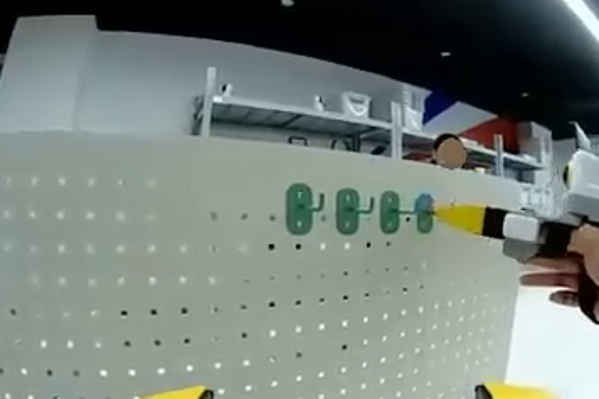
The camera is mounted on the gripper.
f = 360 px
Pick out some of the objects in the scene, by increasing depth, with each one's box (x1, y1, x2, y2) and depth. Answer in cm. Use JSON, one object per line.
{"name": "green plastic hook", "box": [286, 184, 325, 236], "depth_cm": 31.6}
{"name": "green plastic hook", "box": [335, 189, 375, 236], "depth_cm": 34.3}
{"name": "metal shelf rack", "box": [195, 67, 543, 177], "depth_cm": 216.7}

